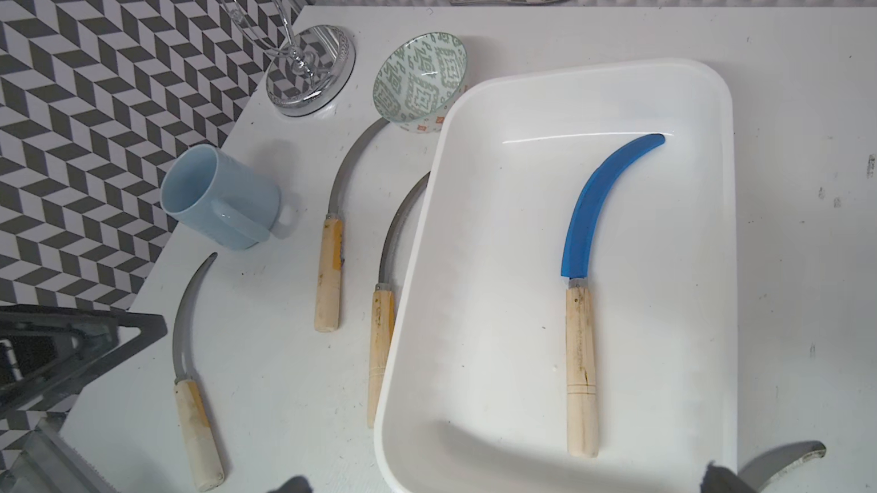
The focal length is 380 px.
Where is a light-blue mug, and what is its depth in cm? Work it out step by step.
Location: (221, 200)
Opposite edges: (201, 234), (242, 163)
Apparent size = √((242 − 201)² + (234 − 163)²) = 82 px
Physical size ≈ 9.7 cm
Distance = focal length × physical size / apparent size = 380 × 9.7 / 82 = 45.0 cm
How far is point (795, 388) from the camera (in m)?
0.28
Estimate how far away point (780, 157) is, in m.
0.34
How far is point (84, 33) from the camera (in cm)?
47.7
